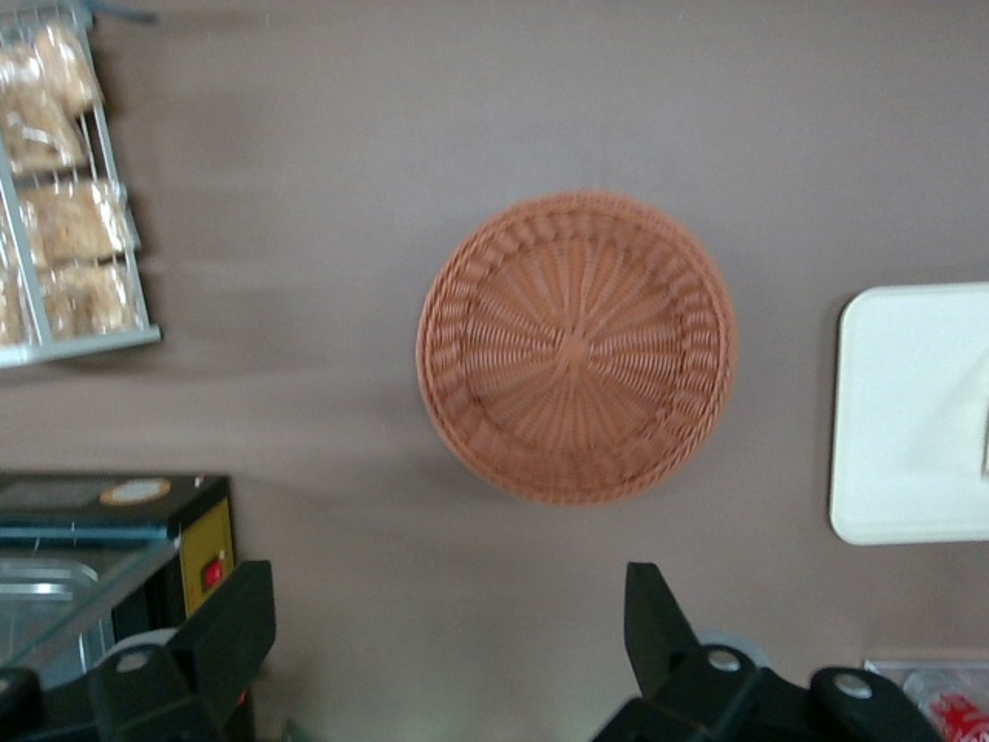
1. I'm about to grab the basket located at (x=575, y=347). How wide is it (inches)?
It's about 11.5 in across.
